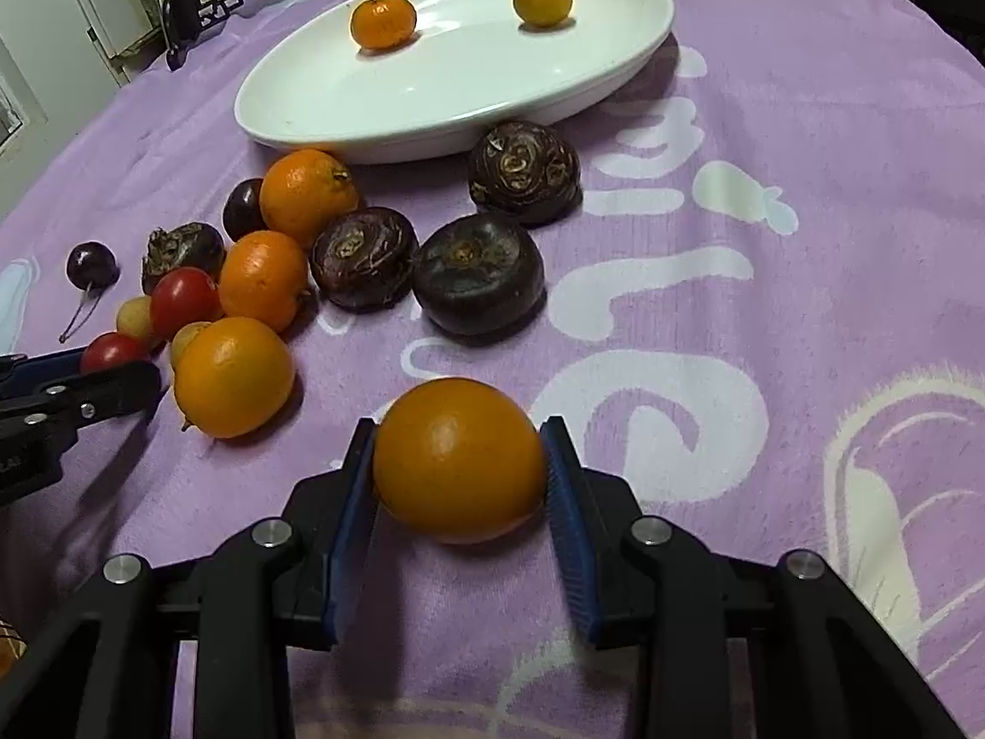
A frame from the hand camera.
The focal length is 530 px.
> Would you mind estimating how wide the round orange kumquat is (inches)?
1.4
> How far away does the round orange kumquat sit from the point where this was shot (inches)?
3.9
